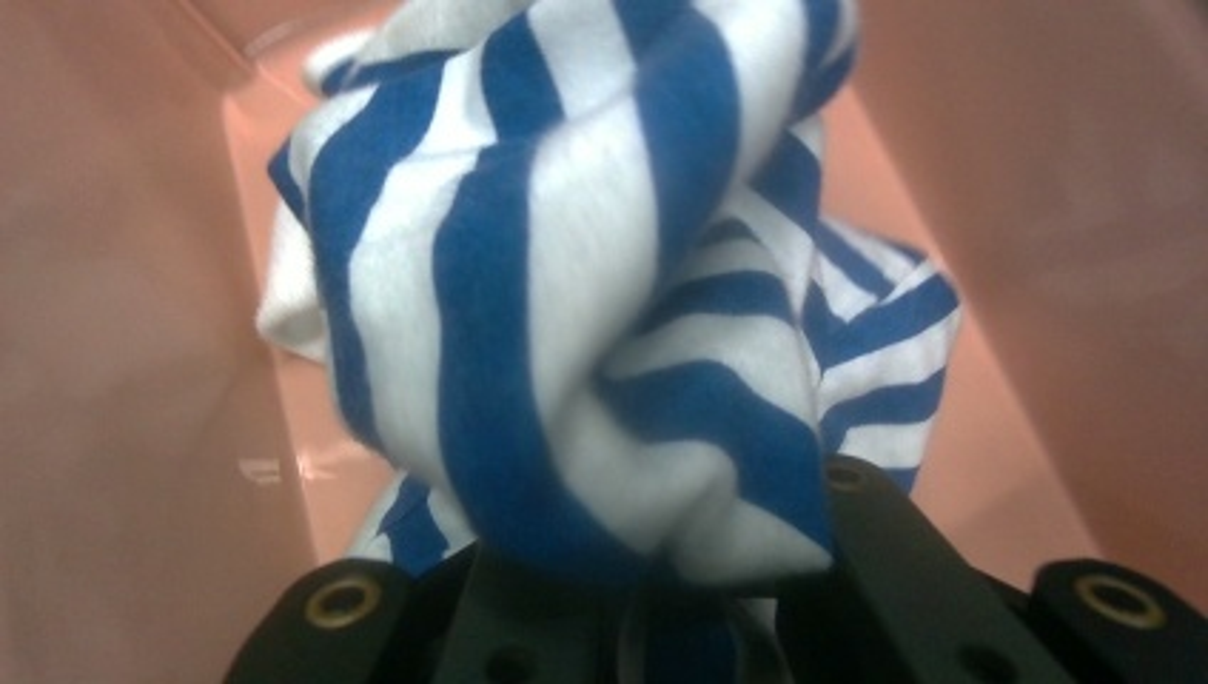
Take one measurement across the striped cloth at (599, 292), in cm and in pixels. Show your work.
Actual span ≈ 16.6 cm
Opposite edges: (269, 292), (953, 292)
Span in the image = 953 - 269 = 684 px
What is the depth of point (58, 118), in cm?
11.8
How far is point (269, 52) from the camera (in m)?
0.181
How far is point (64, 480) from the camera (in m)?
0.097
